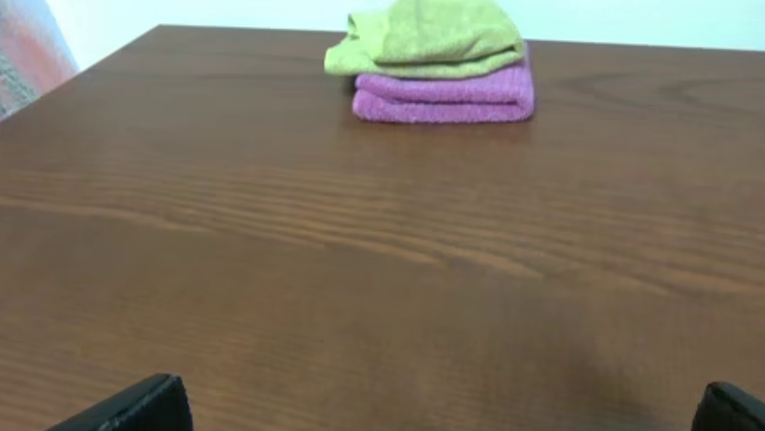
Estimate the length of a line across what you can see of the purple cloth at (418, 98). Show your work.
Actual size ≈ 14.8 cm
Edges: (353, 104), (533, 89)
Size in pixels = √((533 - 353)² + (104 - 89)²) = 181 px
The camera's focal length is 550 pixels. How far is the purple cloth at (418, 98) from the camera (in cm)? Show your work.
Depth = focal length · actual size / size in pixels = 550 · 14.8 / 181 = 45.0 cm
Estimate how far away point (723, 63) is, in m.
0.518
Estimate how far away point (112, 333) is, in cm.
30.4
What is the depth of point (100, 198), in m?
0.406
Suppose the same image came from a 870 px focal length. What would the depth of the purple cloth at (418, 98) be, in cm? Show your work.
Depth = focal length · actual size / size in pixels = 870 · 14.8 / 181 = 71.1 cm
